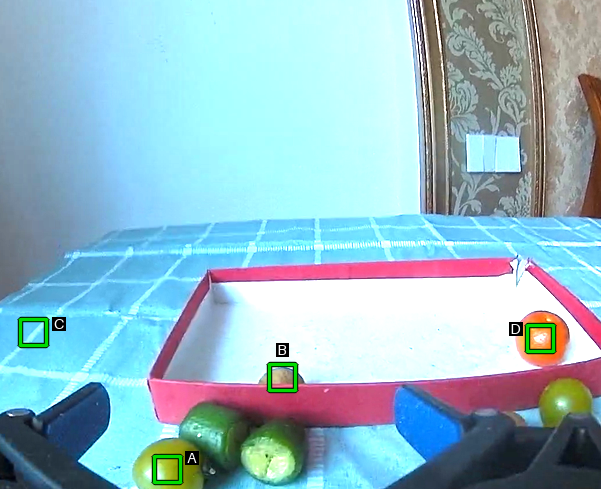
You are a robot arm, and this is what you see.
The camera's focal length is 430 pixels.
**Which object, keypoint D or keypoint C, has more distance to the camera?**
Keypoint C is deeper.

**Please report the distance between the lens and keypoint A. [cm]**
Roughly 16.5 centimetres.

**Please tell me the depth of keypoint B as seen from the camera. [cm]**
Roughly 23.3 centimetres from the viewpoint.

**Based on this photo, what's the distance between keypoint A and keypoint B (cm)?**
Around 8.7 centimetres.

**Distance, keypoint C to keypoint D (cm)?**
Looks like 42.6 centimetres.

